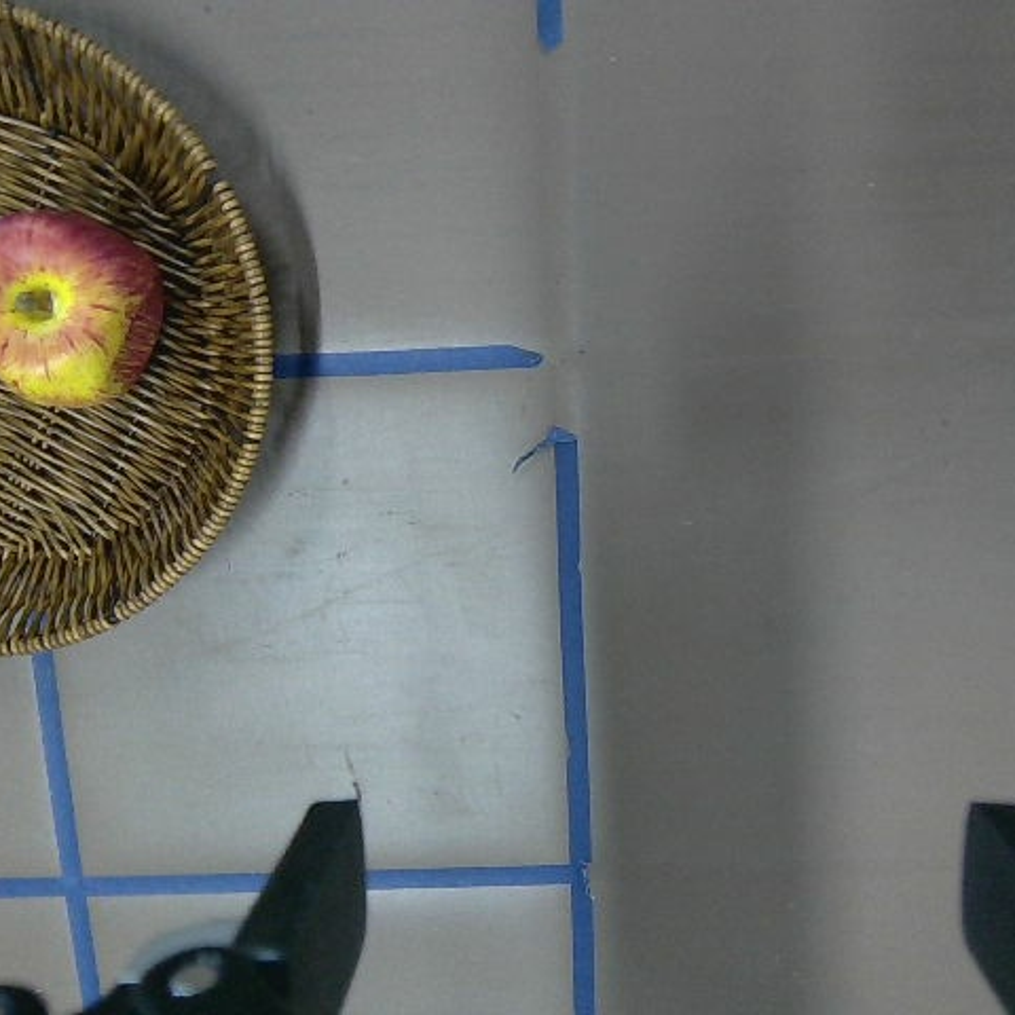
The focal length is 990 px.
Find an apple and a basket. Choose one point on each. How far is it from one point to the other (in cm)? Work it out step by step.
Apple: at (56, 297), depth ≈ 35.0 cm
Basket: at (37, 523), depth ≈ 42.0 cm
Gap across the image ≈ 9.3 cm
Depth gap = 42.0 - 35.0 = 7.0 cm
Total distance = √(gap across the image² + depth gap²) = √(9.3² + 7.0²) = 11.6 cm
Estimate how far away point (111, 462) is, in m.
0.420
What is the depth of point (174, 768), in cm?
44.6
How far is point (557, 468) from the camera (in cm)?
41.8
